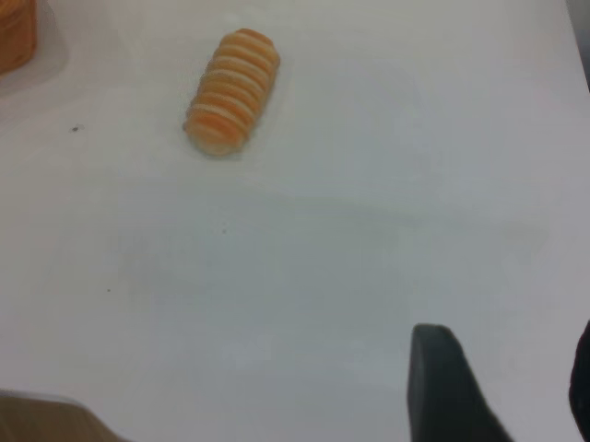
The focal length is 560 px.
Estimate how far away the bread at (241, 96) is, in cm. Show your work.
Actual size ≈ 6.5 cm
Edges: (200, 79), (265, 106)
Size in the image = sqrt((265 - 200)^2 + (106 - 79)^2) = 70 px
Depth = focal length * actual size / size in the image = 560 * 6.5 / 70 = 52.0 cm
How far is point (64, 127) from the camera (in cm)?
53.1
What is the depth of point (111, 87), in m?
0.560
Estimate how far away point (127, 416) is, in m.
0.403
